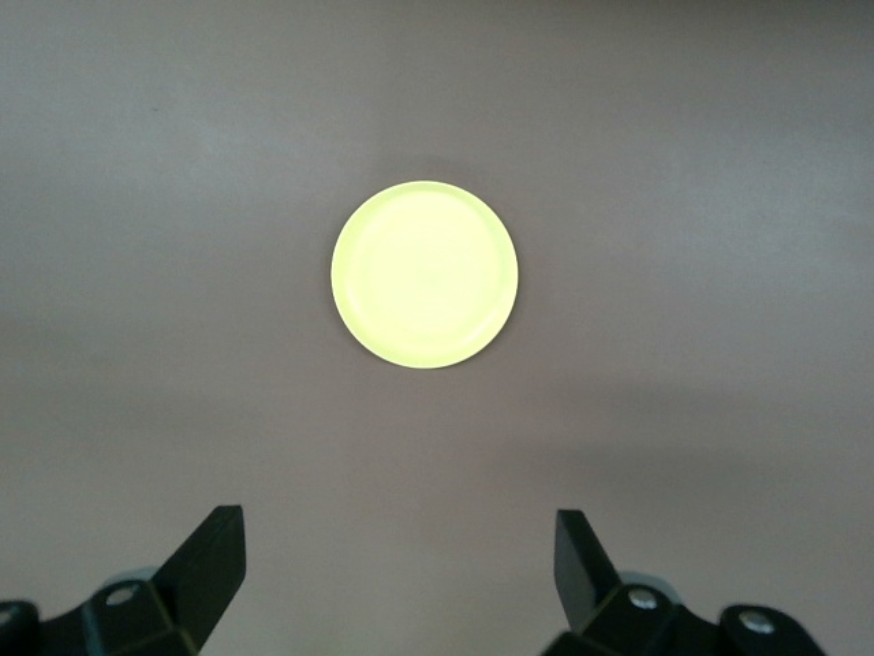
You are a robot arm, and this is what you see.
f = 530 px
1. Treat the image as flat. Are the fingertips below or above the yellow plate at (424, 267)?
below
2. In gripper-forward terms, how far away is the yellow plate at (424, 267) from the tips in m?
0.383
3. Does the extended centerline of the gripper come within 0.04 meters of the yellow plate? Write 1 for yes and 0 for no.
0
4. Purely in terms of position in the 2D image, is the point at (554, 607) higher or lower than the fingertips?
lower
